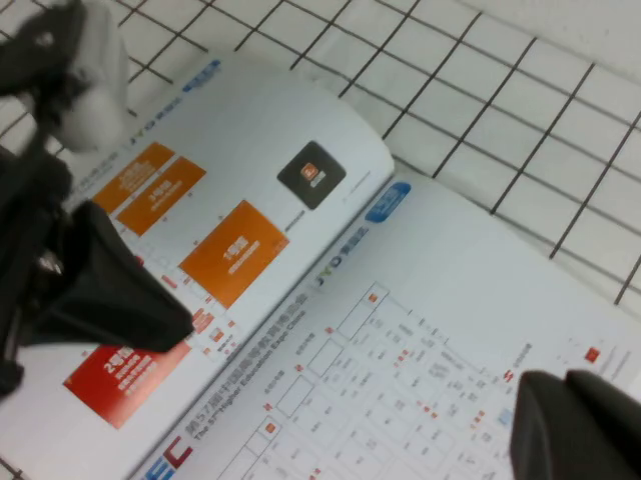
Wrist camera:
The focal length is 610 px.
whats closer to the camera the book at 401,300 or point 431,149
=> The book at 401,300.
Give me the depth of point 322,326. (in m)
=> About 0.385m.
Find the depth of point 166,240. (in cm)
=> About 42.9cm.
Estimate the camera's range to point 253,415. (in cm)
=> About 36.4cm.
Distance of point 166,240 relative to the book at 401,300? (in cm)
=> About 16.9cm.
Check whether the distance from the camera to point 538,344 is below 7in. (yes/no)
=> No.
